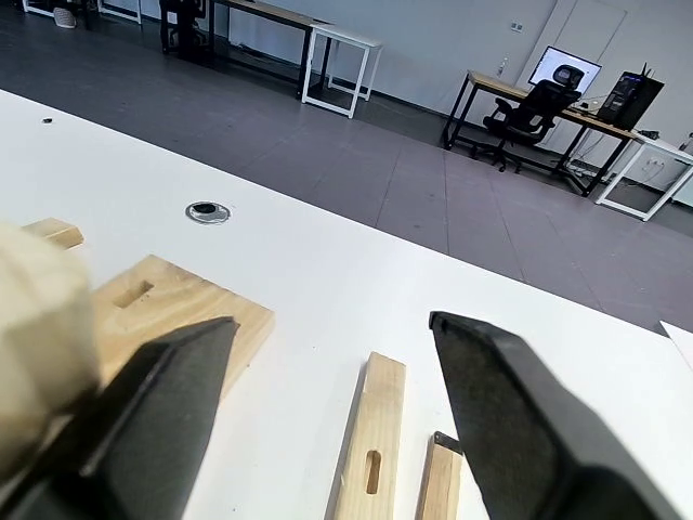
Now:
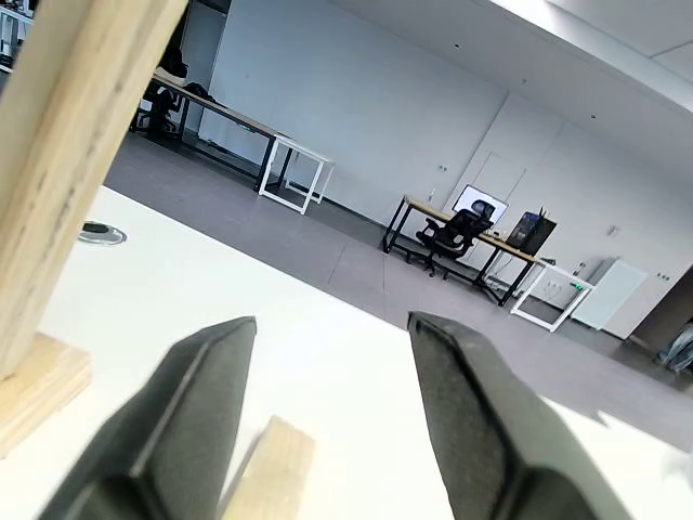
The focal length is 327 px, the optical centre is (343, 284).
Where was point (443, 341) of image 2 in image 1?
on the gripper
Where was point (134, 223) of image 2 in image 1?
[229, 196]
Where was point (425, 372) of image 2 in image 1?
on the gripper
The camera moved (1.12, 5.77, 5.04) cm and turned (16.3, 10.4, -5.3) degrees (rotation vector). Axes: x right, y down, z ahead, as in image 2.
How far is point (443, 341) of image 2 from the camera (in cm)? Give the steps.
Same point in image 1: it moves with the camera, so can't triangulate
Depth: about 7.6 cm
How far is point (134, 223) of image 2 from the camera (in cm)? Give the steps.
Same point in image 1: (229, 196)
Lens distortion: small
With the camera's turn undone = (229, 196) rotated by (-16.3, -10.4, 5.3) degrees = (168, 275)
Shift in y = 275 - 223 = 52 px
Pixels from centre = 275 - 284 = -9 px
Depth = (focal length * move down - pixels from centre * move ahead) / shift = (327 * 5.77 - (-9) * 5.04) / 52 = (1886.79 - (-45.36)) / 52 = 1932.15 / 52 = 37.2 cm
